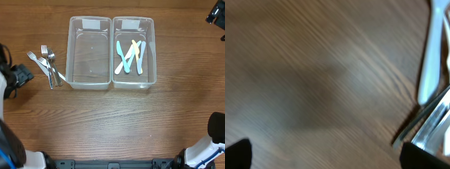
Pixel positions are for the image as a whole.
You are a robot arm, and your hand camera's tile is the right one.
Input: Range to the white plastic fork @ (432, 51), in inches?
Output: about 7.4 inches
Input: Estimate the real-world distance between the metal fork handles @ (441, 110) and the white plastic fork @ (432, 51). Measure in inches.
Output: about 2.7 inches
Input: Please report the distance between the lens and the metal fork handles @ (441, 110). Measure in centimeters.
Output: about 20.0 centimeters
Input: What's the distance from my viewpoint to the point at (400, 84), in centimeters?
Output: about 19.3 centimeters
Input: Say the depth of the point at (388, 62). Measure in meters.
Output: about 0.187 meters
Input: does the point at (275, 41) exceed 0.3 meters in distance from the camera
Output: no
